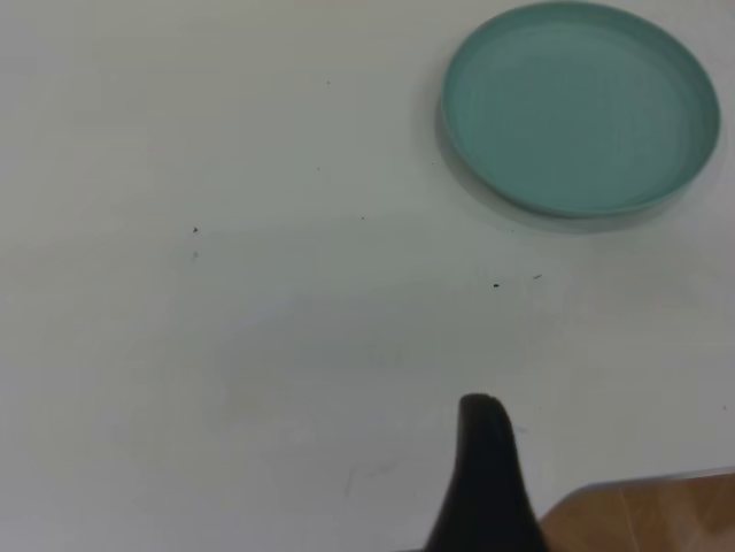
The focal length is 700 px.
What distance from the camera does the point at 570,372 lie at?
0.442 m

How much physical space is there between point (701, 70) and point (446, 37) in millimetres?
196

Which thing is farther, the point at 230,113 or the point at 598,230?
the point at 230,113

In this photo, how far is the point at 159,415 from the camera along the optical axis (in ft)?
1.424

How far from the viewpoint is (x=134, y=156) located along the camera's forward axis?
521 mm

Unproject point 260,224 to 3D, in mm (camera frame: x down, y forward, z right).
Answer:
(-42, 494, -81)

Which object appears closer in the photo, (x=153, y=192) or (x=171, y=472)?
(x=171, y=472)

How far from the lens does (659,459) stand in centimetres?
41.7

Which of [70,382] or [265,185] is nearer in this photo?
[70,382]

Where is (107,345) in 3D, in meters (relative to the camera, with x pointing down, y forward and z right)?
(0.039, 0.455, -0.172)

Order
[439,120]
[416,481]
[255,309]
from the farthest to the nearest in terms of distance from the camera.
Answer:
[439,120], [255,309], [416,481]

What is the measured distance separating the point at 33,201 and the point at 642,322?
42.5 centimetres

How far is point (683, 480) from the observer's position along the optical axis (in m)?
0.411

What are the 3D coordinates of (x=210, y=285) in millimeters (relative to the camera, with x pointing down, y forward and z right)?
(1, 473, -111)

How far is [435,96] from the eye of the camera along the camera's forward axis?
543mm

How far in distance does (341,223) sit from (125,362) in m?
0.169

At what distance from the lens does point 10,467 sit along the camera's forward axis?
42.1 cm

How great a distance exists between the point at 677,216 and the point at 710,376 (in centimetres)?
11.5

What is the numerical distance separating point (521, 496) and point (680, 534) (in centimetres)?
36.0

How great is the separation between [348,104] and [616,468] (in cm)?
32.0

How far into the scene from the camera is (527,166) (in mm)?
510

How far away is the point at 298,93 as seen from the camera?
1.789ft

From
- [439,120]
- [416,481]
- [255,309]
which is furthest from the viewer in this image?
[439,120]
